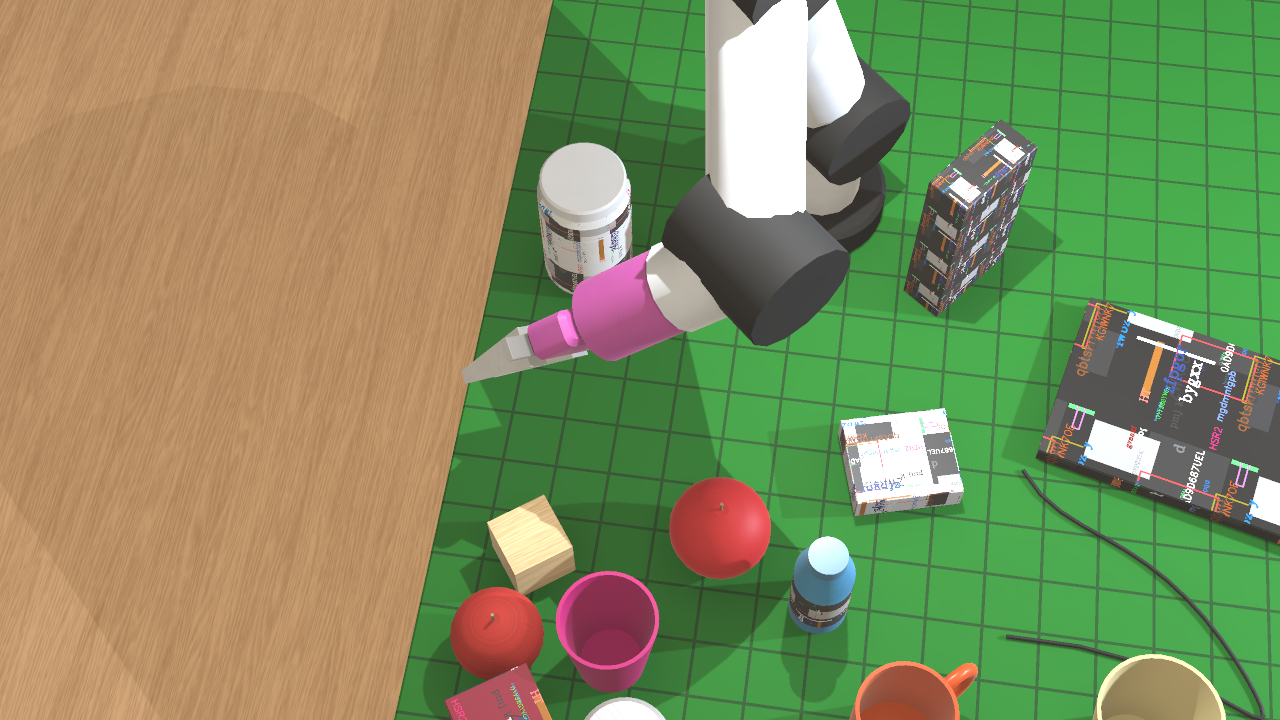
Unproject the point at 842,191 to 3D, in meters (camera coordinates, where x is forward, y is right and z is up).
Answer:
(1.455, 0.172, 0.143)

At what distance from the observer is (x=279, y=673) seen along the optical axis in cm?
220.7

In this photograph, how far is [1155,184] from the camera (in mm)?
1533

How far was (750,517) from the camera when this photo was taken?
51.67 inches

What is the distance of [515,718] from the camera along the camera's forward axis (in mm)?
1231

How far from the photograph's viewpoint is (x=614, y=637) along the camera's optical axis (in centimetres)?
133.5

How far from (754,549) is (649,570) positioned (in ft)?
0.32

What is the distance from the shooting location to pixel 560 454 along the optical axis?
1.42 metres

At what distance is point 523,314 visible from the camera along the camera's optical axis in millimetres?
1479

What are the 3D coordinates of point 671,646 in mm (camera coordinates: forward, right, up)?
(1335, 25, -223)

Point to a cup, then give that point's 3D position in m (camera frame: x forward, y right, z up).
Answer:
(608, 628), at (1.337, -0.025, -0.210)

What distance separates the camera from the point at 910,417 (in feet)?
4.59

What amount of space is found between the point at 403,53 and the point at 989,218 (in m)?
1.50

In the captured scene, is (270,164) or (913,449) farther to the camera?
(270,164)

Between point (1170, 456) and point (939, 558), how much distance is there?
209 millimetres

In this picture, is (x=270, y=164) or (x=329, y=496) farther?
(x=270, y=164)

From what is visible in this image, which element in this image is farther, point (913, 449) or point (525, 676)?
point (913, 449)

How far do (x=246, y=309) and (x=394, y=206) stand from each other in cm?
26.7
